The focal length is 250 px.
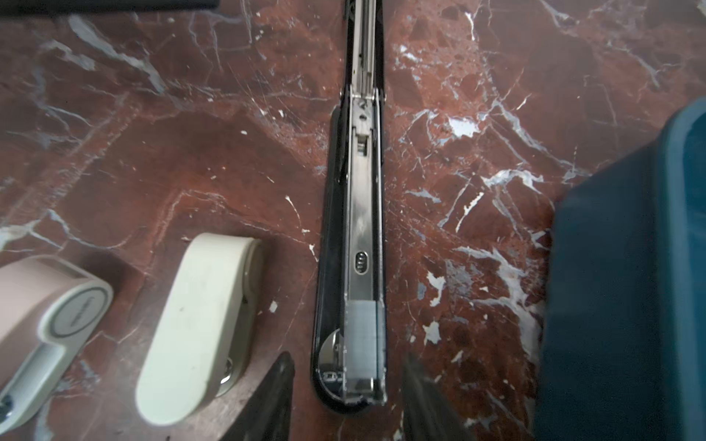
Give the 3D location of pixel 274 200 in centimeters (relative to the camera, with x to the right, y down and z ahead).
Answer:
(-3.9, -1.2, 14.2)

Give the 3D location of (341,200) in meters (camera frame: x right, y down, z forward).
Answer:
(-0.001, -0.011, 0.135)

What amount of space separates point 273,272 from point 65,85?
0.546ft

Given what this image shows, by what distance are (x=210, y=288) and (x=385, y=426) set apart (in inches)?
3.89

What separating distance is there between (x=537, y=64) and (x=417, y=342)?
21.3cm

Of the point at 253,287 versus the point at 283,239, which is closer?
the point at 253,287

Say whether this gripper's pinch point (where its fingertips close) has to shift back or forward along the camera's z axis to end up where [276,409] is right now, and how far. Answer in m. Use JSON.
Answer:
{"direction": "back", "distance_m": 0.023}

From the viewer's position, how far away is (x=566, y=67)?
193 mm

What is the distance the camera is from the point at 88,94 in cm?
14.9

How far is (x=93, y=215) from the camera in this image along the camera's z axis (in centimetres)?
13.0

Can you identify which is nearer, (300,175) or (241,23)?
(300,175)

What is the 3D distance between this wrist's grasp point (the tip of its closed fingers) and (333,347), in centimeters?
2.1

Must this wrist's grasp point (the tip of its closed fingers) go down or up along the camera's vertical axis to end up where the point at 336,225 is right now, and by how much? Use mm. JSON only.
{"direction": "up", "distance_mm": 49}

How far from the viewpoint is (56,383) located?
0.357 ft

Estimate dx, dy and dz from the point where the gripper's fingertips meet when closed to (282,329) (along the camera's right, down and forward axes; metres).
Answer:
(-0.029, 0.000, 0.029)

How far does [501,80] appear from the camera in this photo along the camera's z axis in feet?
0.600

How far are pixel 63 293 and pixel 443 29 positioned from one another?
0.875ft

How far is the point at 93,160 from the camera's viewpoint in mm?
139

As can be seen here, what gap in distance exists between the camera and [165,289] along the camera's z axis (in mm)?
124

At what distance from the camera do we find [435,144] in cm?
16.2

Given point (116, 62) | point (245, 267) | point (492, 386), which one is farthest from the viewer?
point (116, 62)

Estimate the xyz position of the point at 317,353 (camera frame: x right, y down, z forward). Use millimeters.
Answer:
(-12, 57, 115)

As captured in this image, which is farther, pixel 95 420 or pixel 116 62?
pixel 116 62

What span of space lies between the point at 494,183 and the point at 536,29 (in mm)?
143

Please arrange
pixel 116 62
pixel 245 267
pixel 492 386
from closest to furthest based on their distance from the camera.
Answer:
pixel 245 267, pixel 492 386, pixel 116 62

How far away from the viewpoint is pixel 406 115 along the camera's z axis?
0.166 m

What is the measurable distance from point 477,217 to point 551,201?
0.053 meters
